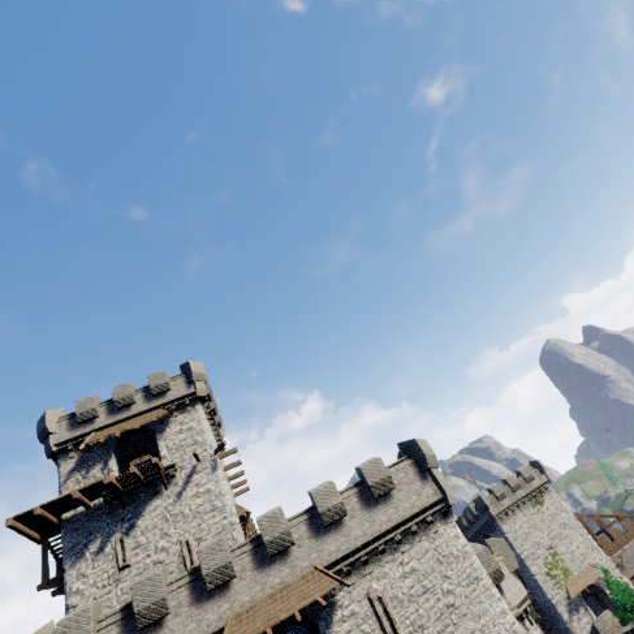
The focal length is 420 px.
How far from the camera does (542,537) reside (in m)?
51.1

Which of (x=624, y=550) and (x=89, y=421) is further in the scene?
(x=624, y=550)

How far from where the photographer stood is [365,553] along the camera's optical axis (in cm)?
2159

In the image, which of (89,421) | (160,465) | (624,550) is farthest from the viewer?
(624,550)

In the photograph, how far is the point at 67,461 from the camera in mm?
30960

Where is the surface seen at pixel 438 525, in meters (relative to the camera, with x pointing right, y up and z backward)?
(6.63, -11.26, -22.60)

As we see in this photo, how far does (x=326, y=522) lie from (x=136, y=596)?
9.04 metres

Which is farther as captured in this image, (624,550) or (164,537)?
(624,550)

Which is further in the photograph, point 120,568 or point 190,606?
point 120,568

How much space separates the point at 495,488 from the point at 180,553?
42339 millimetres

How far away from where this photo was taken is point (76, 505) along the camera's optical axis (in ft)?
94.2

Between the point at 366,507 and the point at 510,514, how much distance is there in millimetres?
40218

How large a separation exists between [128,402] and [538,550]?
49686mm

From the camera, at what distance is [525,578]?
5008 cm

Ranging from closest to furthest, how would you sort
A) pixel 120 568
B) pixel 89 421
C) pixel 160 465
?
pixel 120 568, pixel 160 465, pixel 89 421

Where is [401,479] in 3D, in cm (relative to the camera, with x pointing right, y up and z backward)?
(491, -926, -2380)

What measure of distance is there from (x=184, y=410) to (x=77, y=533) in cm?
943

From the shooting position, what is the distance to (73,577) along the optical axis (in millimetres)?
26482

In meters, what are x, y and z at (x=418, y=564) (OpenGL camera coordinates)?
(5.26, -12.58, -21.47)

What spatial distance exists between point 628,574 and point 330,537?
50.9 meters

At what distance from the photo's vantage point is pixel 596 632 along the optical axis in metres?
22.3

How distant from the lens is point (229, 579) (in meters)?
20.8

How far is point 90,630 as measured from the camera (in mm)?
19557
